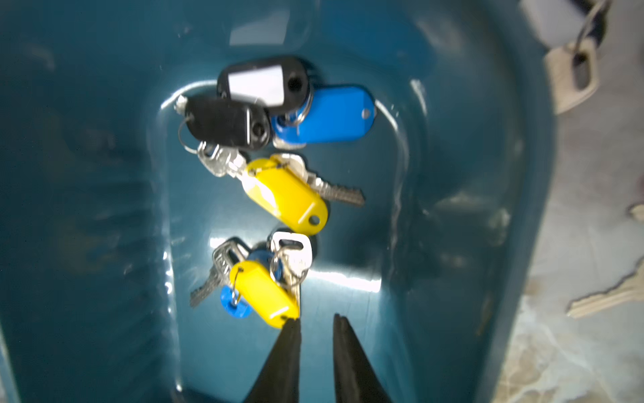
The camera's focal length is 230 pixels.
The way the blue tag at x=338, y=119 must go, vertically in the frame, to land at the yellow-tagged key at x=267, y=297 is down.
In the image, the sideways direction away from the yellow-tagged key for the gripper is right.
